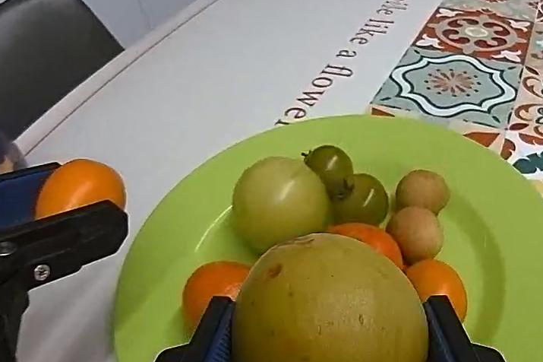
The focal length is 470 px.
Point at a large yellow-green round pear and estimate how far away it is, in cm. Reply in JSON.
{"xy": [332, 329], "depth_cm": 9.1}
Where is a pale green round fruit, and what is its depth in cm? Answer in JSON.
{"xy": [280, 201], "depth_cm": 21.4}
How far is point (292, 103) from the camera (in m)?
0.342
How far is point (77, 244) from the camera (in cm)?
12.3
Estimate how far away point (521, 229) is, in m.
0.214
